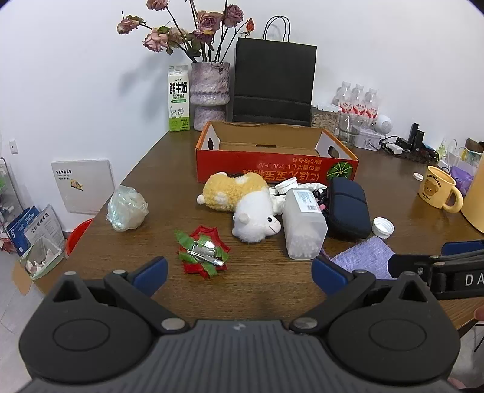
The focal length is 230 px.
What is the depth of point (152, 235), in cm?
31.5
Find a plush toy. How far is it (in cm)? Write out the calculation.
Pixel: (222, 193)
Edges: (232, 178), (232, 211)
Apparent size = 211 - 178 = 33 px
Actual size ~ 5.2 cm
Depth = focal length * actual size / apparent size = 230 * 5.2 / 33 = 36.2 cm
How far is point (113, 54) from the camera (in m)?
0.660
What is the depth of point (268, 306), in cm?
23.2
